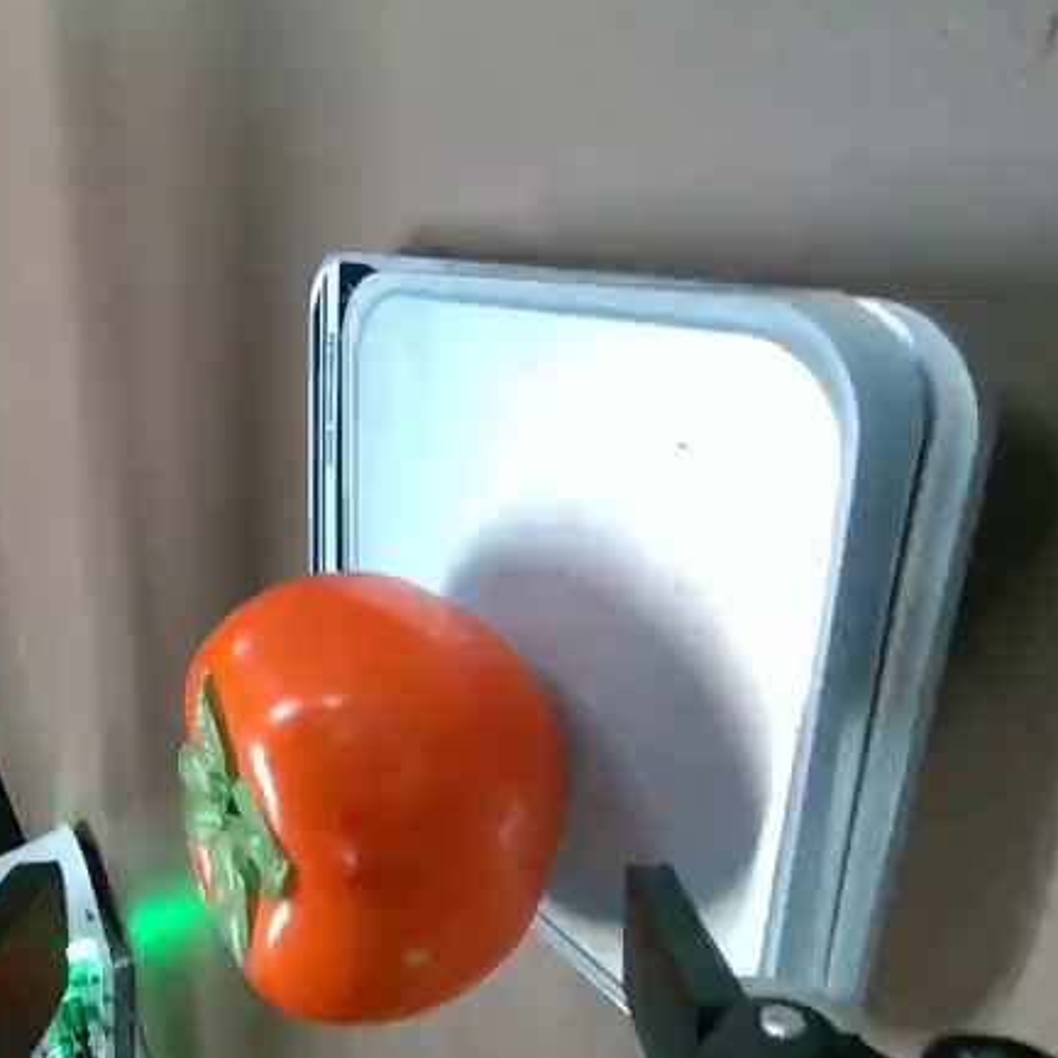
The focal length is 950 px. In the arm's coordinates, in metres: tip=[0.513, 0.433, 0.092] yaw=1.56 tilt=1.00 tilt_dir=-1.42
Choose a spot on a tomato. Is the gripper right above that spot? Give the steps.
Tomato: pixel (375, 792)
Spot straight below the gripper: (427, 844)
Offset right in the image ≈ -0.006 m
Offset up in the image ≈ 0.010 m
Image right, in the arm's axes = (cos(yaw), sin(yaw)) = (cos(1.56), sin(1.56)) = (0.011, 1.000)
Image up, in the arm's axes = (-sin(yaw), cos(yaw)) = (-1.000, 0.011)
Move = offset right · image right + offset up · image up = -0.006 · (0.011, 1.000) + 0.010 · (-1.000, 0.011) = (-0.010, -0.006) m
Goal = tip + move = (0.513, 0.433) + (-0.010, -0.006) = (0.503, 0.427) m
Distance to move = √((-0.010)² + (-0.006)²) = 0.012 m
Lined up (within 0.02 m)? 0.012 < 0.02, so yes
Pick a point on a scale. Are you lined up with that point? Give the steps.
Scale: pixel (643, 514)
Spot straight below the gripper: (427, 844)
Offset right in the image ≈ 0.002 m
Offset up in the image ≈ 0.053 m
Image right, in the arm's axes = (cos(yaw), sin(yaw)) = (cos(1.56), sin(1.56)) = (0.011, 1.000)
Image up, in the arm's axes = (-sin(yaw), cos(yaw)) = (-1.000, 0.011)
Move = offset right · image right + offset up · image up = 0.002 · (0.011, 1.000) + 0.053 · (-1.000, 0.011) = (-0.053, 0.003) m
Goal = tip + move = (0.513, 0.433) + (-0.053, 0.003) = (0.460, 0.436) m
Distance to move = √((-0.053)² + 0.003²) = 0.053 m
Lined up (within 0.02 m)? 0.053 ≥ 0.02, so no
